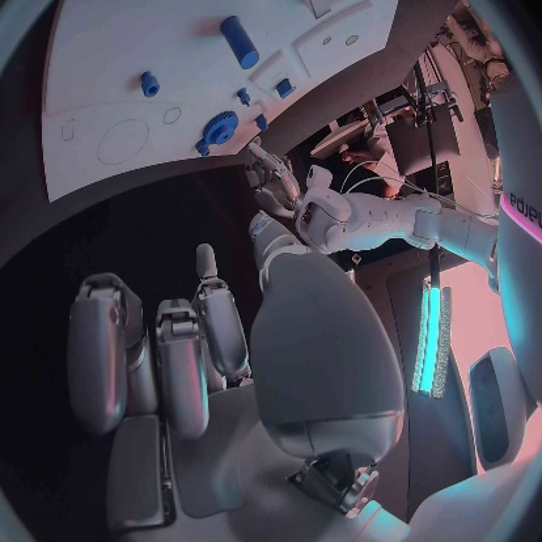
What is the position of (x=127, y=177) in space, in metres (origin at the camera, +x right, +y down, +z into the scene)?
(-0.215, -0.119, 0.200)

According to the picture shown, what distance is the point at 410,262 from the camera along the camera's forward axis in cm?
198.5

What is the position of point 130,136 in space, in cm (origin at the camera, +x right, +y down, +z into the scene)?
(-15.5, -12.6, 13.8)

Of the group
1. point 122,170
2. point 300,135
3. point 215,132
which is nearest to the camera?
point 122,170

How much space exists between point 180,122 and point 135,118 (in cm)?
6.9

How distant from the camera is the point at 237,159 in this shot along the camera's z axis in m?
0.47

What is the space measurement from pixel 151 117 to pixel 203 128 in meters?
0.10

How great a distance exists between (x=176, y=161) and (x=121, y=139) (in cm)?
14.5

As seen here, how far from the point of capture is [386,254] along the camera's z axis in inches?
94.35

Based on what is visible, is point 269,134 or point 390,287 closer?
point 269,134

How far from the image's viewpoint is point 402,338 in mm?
1461

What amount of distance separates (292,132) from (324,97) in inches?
6.87

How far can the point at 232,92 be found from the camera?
192mm

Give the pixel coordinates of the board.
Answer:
[117, 47]

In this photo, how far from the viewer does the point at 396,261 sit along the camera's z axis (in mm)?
2180

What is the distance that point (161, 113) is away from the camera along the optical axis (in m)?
0.15

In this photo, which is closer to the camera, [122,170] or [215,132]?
[122,170]

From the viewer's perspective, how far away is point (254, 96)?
0.744ft
